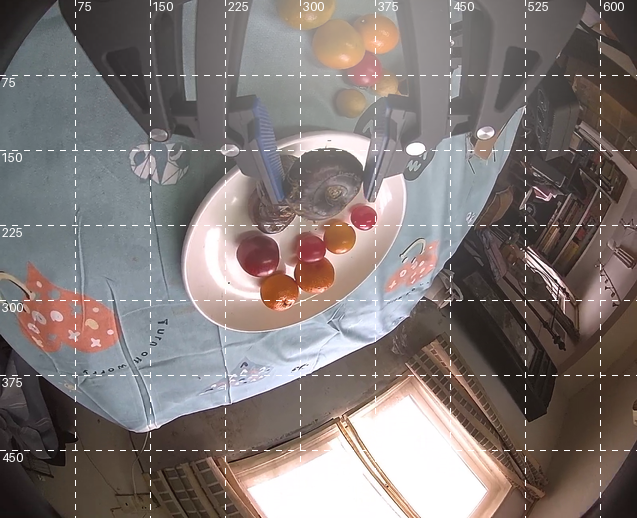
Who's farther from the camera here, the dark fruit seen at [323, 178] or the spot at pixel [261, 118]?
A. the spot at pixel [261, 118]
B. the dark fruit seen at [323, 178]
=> B
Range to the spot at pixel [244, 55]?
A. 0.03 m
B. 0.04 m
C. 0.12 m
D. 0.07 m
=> C
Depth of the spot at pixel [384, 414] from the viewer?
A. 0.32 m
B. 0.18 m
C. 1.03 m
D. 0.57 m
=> C
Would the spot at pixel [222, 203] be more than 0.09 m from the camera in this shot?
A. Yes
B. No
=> A
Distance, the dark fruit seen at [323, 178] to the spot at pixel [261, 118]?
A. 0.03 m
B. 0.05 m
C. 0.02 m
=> B
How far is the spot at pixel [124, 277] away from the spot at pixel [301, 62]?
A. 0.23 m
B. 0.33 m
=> A
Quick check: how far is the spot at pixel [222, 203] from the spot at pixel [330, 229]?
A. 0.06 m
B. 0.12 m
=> B
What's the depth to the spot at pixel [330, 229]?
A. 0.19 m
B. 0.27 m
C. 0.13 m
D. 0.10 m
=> B
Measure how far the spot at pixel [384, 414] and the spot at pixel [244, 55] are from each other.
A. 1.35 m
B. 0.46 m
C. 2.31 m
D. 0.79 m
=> A
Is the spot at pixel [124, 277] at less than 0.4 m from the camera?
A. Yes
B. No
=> A
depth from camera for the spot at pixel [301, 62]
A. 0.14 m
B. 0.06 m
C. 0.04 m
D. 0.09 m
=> A
